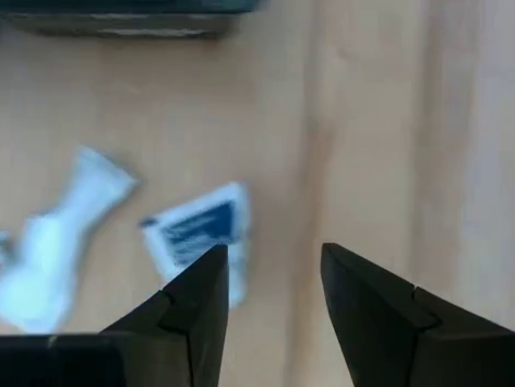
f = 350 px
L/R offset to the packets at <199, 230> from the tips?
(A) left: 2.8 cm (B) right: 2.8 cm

A

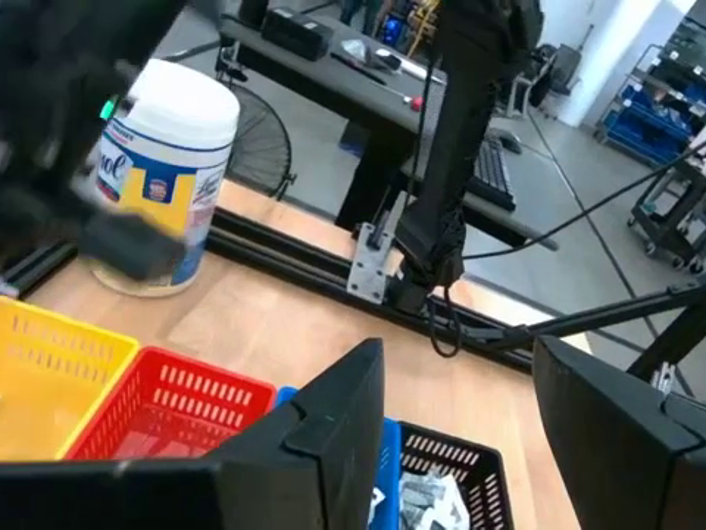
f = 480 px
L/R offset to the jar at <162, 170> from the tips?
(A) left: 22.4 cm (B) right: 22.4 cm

A

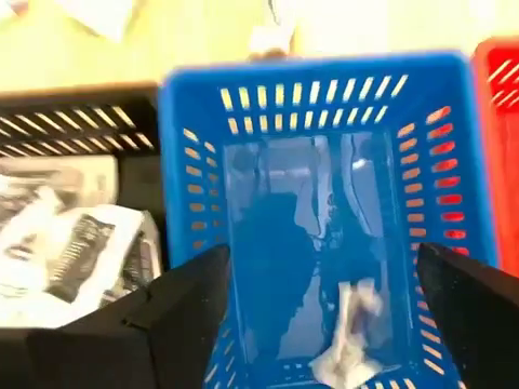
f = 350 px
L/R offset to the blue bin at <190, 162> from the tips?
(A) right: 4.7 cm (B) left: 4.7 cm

B

